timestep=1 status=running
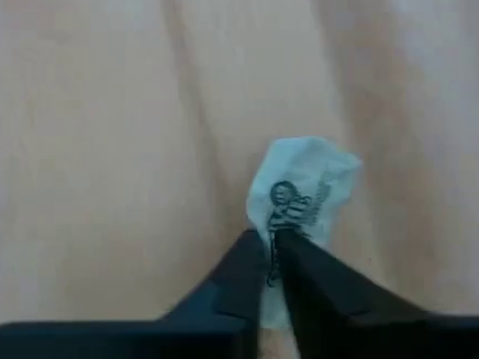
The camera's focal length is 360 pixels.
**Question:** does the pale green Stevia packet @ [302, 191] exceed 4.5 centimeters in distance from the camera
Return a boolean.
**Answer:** true

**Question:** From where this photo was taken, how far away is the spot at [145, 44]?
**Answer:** 11.0 centimeters

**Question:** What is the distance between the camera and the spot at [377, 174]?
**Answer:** 11.3 centimeters

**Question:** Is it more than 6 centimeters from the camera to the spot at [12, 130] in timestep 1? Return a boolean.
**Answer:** true

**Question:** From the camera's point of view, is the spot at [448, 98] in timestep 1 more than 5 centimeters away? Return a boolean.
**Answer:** true

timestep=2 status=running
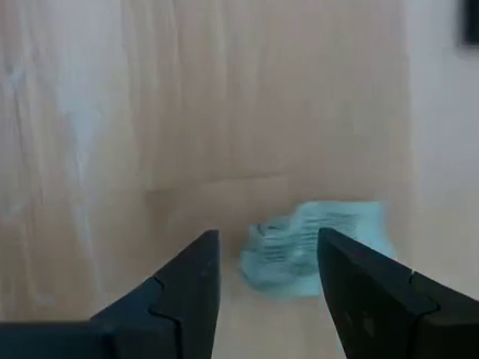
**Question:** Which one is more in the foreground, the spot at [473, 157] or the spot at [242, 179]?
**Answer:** the spot at [242, 179]

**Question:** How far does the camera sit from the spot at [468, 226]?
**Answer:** 14.9 centimeters

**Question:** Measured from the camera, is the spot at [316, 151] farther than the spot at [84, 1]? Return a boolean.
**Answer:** true

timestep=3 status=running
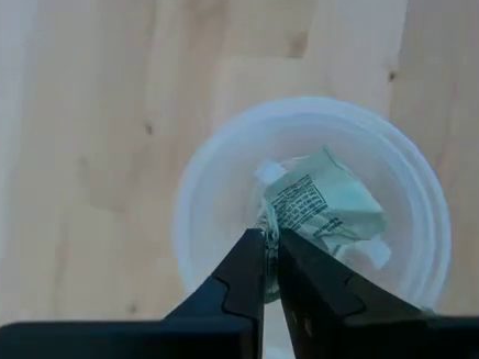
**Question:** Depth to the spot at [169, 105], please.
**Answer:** 21.4 centimeters

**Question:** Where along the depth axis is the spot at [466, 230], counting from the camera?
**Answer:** 17.3 centimeters

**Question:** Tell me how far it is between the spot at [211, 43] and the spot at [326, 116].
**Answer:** 9.8 centimeters

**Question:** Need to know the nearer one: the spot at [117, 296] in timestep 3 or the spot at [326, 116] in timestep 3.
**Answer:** the spot at [326, 116] in timestep 3

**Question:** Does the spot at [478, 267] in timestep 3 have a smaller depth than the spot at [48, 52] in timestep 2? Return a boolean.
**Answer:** false

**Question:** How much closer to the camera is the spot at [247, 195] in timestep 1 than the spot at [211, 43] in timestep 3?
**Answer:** 10.0 centimeters

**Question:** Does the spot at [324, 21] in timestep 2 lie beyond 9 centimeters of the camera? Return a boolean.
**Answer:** true

